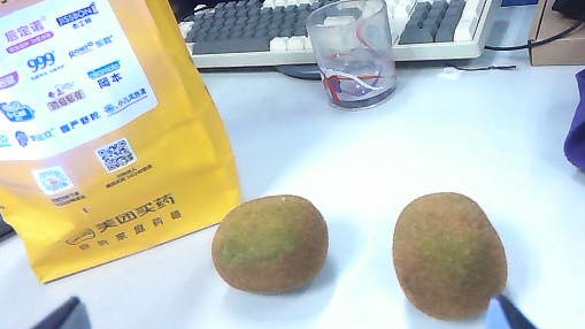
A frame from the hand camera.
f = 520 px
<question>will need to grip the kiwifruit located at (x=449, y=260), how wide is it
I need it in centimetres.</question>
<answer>6 centimetres</answer>
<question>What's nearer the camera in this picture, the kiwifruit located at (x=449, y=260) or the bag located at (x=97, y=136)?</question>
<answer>the kiwifruit</answer>
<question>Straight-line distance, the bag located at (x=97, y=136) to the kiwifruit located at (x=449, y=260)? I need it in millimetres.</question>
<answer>224 millimetres</answer>
